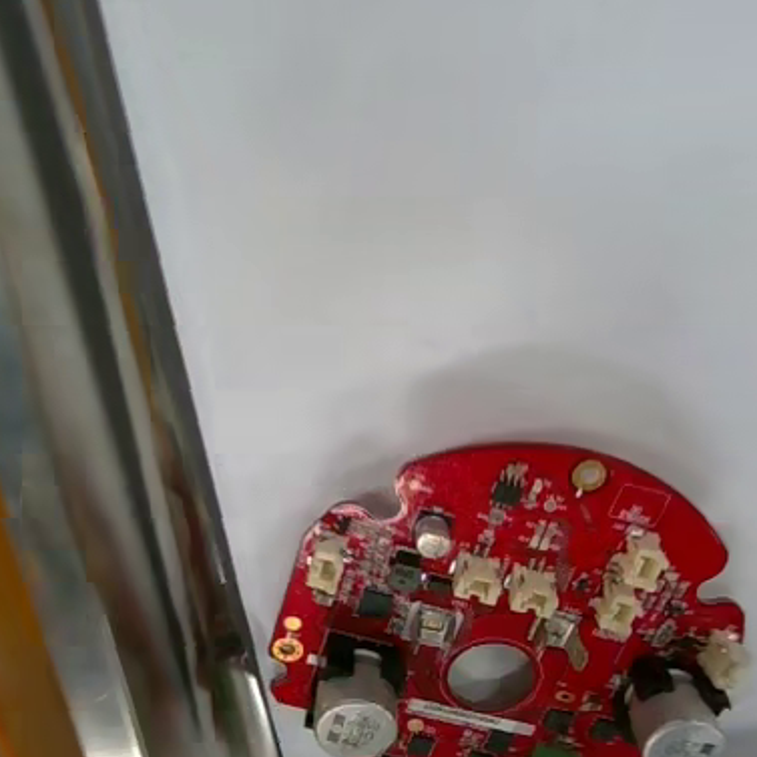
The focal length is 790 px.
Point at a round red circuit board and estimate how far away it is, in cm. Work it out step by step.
Location: (507, 615)
Edges: (271, 634), (742, 611)
Size in the image = sqrt((742 - 271)^2 + (634 - 611)^2) = 472 px
Real size ≈ 9.5 cm
Depth = focal length * real size / size in the image = 790 * 9.5 / 472 = 15.9 cm
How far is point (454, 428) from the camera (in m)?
0.155
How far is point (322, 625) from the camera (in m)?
0.159
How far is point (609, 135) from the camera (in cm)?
14.2
